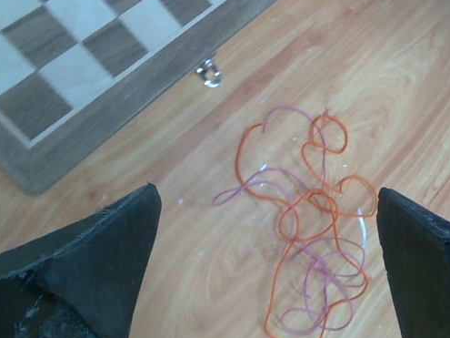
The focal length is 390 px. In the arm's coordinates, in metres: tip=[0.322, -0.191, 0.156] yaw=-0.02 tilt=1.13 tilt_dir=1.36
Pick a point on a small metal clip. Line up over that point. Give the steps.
Small metal clip: pixel (207, 70)
Where the gripper would land: (188, 212)
Offset right in the picture ≈ 0.008 m
Offset up in the picture ≈ 0.108 m
Picture right, in the arm's axes = (cos(yaw), sin(yaw)) = (cos(-0.02), sin(-0.02)) = (1.000, -0.020)
Picture up, in the arm's axes = (-sin(yaw), cos(yaw)) = (0.020, 1.000)
Move = offset right × picture right + offset up × picture up = 0.008 × (1.000, -0.020) + 0.108 × (0.020, 1.000) = (0.010, 0.108) m
New position = tip + move = (0.322, -0.191) + (0.010, 0.108) = (0.332, -0.083) m
Distance to move = √(0.010² + 0.108²) = 0.108 m
Lined up already (within 0.02 m)? 0.108 ≥ 0.02, so no
